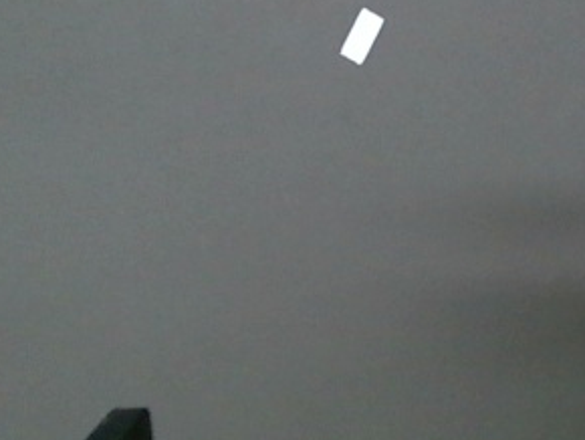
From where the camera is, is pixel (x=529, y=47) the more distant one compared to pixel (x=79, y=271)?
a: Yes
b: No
b: No
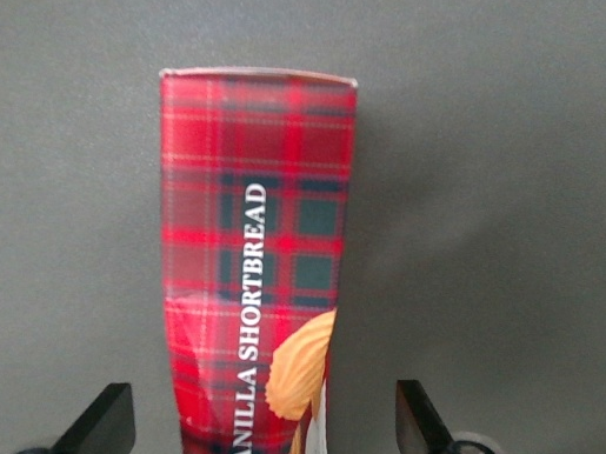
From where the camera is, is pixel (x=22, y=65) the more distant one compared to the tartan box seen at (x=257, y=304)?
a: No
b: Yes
b: Yes
